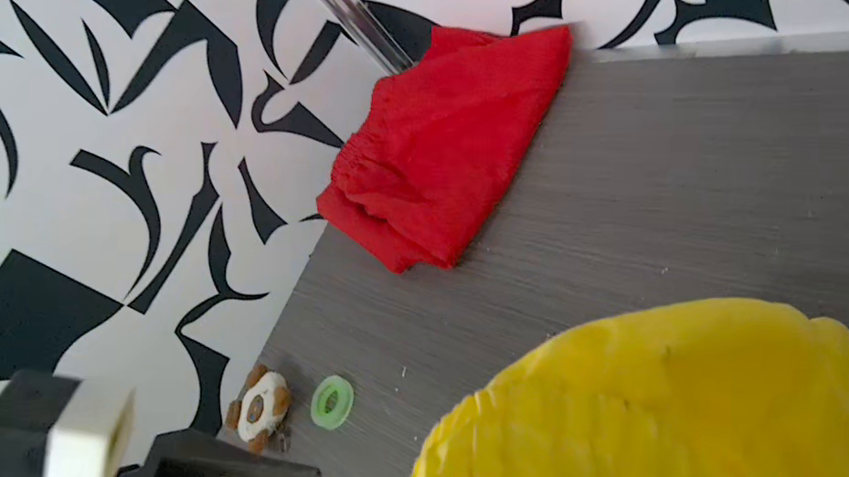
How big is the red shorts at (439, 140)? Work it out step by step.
Physical span ≈ 27.6 cm
Endpoints: (377, 258), (495, 37)
Span in the image = √((495 − 377)² + (258 − 37)²) = 251 px
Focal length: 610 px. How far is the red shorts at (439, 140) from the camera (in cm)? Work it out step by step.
Depth = focal length × physical span ÷ span in the image = 610 × 27.6 ÷ 251 = 67.1 cm
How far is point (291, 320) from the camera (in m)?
0.78
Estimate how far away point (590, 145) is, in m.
0.62
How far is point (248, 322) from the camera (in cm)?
84.4
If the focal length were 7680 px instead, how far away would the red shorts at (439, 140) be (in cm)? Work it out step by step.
Depth = focal length × physical span ÷ span in the image = 7680 × 27.6 ÷ 251 = 844.5 cm
